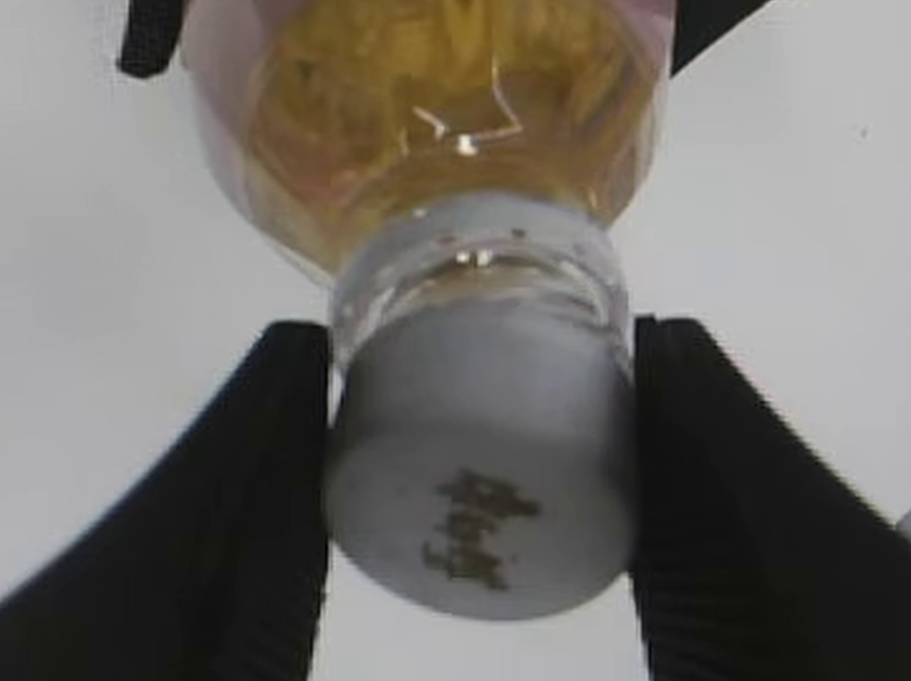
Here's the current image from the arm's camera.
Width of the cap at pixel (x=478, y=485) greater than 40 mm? Nope.
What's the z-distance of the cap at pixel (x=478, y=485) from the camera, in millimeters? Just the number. 106
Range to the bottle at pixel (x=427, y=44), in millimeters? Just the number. 131
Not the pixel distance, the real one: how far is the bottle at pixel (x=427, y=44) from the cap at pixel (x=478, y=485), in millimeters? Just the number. 48
